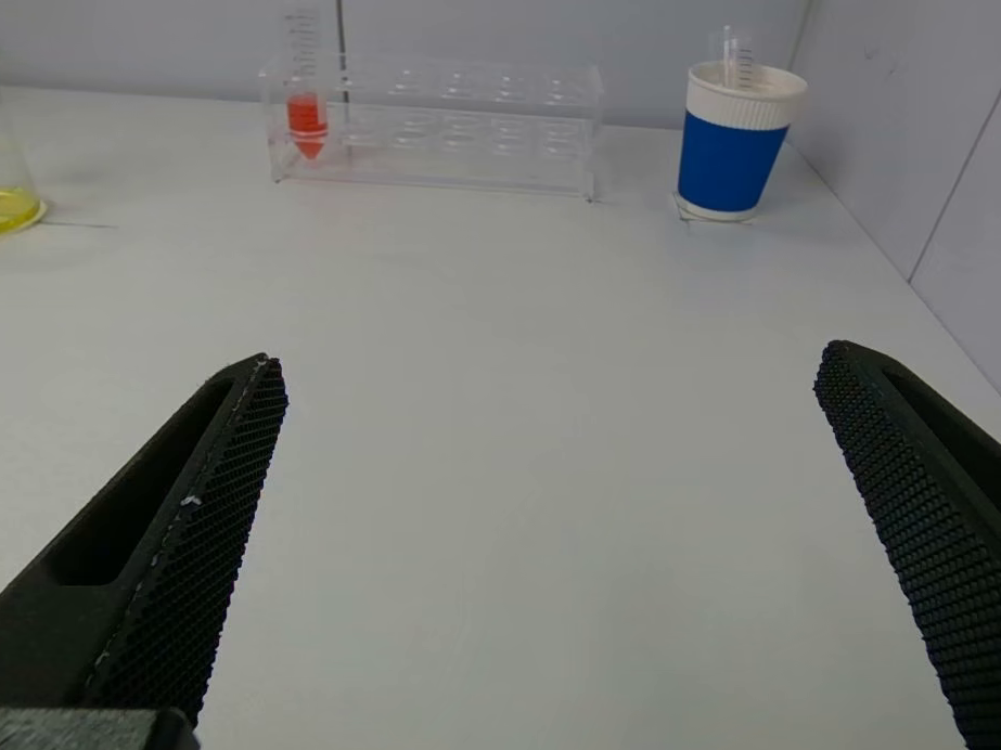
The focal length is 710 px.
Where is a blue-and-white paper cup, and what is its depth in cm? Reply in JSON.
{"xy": [734, 117], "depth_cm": 44.9}
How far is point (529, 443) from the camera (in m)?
0.314
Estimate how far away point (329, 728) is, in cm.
21.1
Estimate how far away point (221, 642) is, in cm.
22.8
